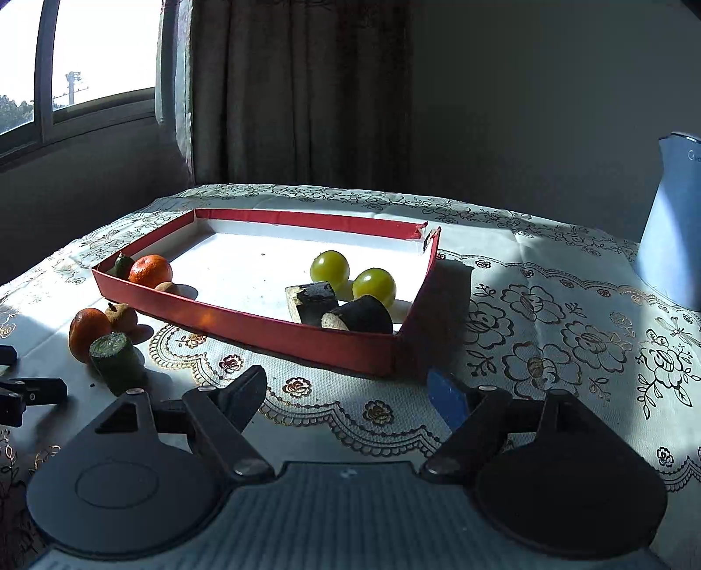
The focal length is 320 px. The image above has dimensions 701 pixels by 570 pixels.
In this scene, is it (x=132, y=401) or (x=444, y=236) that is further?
(x=444, y=236)

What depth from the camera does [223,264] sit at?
33.9cm

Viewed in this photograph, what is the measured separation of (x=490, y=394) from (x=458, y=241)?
1.128 ft

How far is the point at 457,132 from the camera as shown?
1.094 m

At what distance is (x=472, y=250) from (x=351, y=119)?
0.876 meters

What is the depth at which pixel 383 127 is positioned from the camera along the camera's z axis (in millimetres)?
1151

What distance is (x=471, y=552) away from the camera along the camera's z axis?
34 millimetres

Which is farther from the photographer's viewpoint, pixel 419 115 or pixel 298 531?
pixel 419 115

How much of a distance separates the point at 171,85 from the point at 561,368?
3.204 ft

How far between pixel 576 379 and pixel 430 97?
1.227m

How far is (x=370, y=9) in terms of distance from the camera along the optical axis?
0.863 metres

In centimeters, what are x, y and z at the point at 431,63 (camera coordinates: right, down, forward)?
(32.9, -88.8, 102.3)

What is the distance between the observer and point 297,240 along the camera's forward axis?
382mm

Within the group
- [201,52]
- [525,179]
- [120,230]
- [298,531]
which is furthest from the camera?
[525,179]

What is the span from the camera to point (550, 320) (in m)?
0.254

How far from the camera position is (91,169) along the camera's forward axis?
66.1 cm

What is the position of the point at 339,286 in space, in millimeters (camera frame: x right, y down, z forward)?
(-6, -4, 279)

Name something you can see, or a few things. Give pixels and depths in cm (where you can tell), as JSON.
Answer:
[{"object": "green cucumber stub", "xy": [115, 360], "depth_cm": 17.3}, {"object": "small dark green fruit", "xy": [123, 264], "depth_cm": 27.2}, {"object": "pale blue jug", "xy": [670, 227]}, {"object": "brown fruit", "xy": [122, 316], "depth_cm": 22.6}, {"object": "red tray", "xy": [280, 336], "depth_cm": 21.0}]
